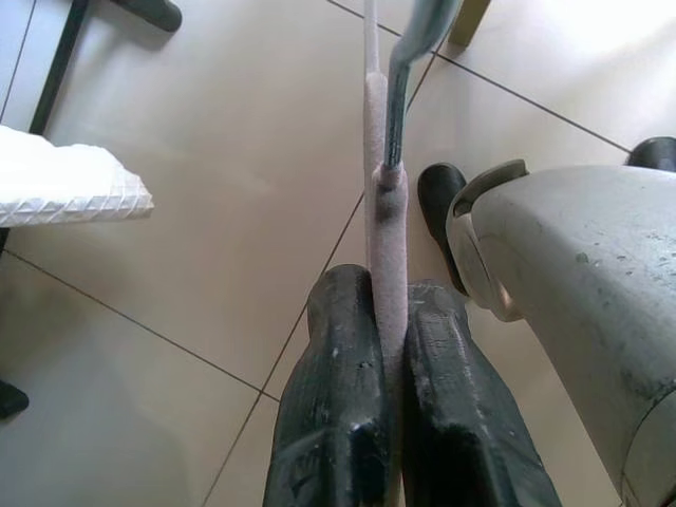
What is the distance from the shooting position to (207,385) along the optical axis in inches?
29.03

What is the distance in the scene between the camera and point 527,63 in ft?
1.921

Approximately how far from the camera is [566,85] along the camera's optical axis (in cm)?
58.3

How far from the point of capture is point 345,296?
77 millimetres

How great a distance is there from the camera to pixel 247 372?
0.726 metres

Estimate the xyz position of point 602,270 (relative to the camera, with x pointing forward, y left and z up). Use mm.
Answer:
(126, -76, -5)

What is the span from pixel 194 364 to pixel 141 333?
0.127m

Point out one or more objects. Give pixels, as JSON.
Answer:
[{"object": "tiled floor", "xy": [222, 210]}, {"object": "hanger", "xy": [382, 202]}]

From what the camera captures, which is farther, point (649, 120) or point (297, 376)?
point (649, 120)

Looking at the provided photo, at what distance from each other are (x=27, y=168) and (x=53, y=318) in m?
0.560

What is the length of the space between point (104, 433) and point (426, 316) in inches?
37.33

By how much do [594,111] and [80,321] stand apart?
0.923m

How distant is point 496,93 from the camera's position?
0.599 meters

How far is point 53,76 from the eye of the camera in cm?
67.9

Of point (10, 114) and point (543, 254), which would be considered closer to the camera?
point (543, 254)

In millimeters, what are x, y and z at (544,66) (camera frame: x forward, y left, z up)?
(583, -274, 254)

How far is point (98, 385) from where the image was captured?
81.7 centimetres

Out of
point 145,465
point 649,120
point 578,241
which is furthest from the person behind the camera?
point 145,465
